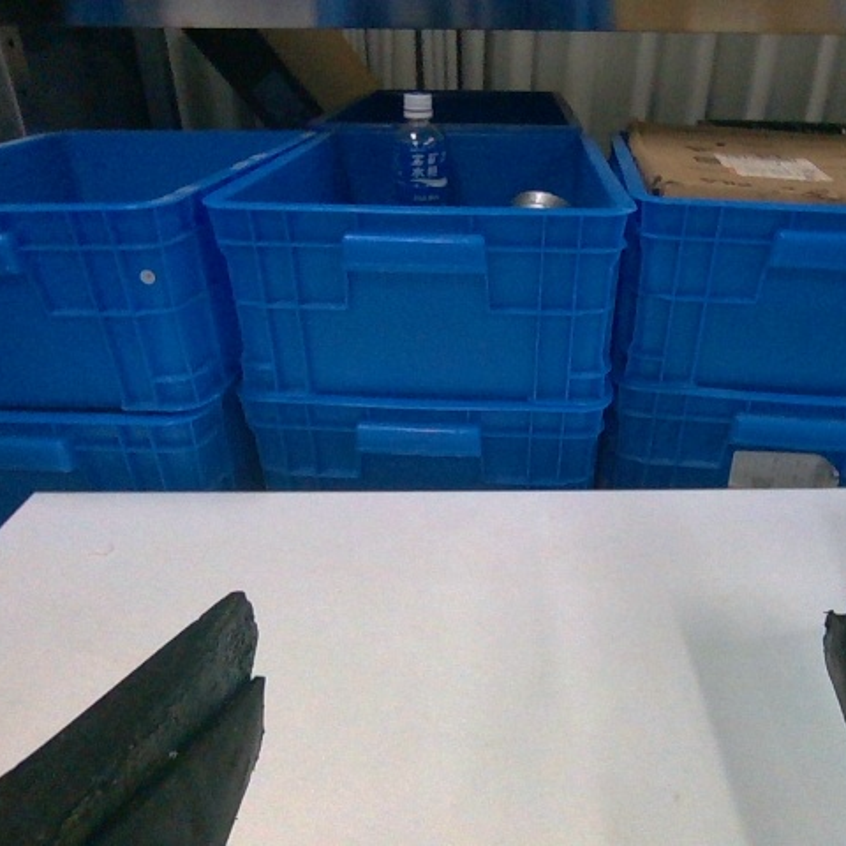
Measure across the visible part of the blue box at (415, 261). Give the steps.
Physical size ≈ 29.1 cm
Endpoints: (228, 258), (616, 266)
Apparent size = √((616 - 228)² + (266 - 258)²) = 388 px
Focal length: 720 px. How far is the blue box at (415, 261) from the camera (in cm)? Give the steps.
Depth = focal length × physical size / apparent size = 720 × 29.1 / 388 = 54.0 cm
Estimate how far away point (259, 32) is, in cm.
119.2
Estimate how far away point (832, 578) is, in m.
0.487
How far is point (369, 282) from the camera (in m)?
0.541
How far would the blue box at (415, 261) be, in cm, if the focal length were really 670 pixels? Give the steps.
Depth = focal length × physical size / apparent size = 670 × 29.1 / 388 = 50.2 cm
